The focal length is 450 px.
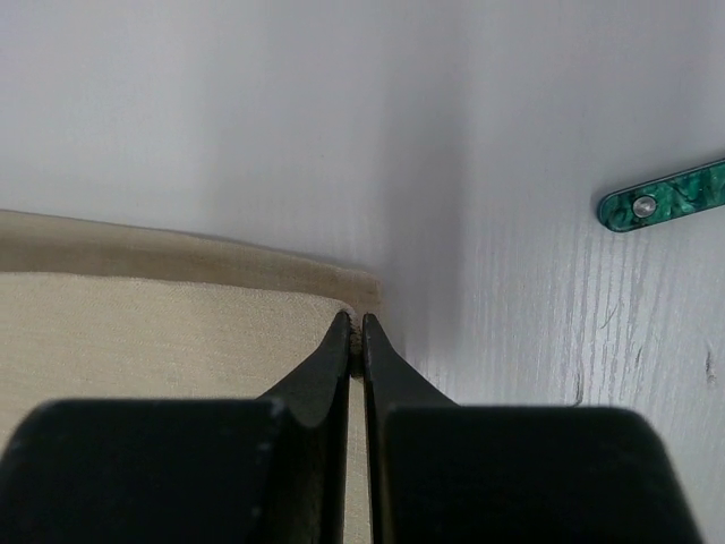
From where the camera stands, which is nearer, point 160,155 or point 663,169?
point 663,169

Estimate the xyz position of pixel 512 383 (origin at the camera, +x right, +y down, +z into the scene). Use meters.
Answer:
(0.054, 0.041, 0.161)

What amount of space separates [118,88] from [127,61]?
0.011 metres

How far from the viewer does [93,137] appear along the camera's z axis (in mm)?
185

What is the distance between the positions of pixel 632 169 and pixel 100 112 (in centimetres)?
20.0

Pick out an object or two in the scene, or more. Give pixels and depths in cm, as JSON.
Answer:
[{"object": "napkin", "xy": [148, 329], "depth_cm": 19.3}]

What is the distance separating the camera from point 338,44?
15.0 centimetres

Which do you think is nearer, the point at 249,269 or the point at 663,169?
the point at 663,169

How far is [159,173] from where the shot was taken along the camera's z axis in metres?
0.181

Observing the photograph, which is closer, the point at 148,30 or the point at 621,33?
the point at 621,33

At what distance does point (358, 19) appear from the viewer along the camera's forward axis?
0.147 metres

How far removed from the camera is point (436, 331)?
164 mm

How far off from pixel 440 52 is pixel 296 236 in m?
0.081

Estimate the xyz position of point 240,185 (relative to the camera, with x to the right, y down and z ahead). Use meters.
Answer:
(-0.048, -0.033, 0.172)

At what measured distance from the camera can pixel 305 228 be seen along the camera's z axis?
16.9 cm

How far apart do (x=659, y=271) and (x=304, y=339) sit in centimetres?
12.6

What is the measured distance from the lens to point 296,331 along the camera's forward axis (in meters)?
0.176

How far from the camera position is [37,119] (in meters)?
0.191
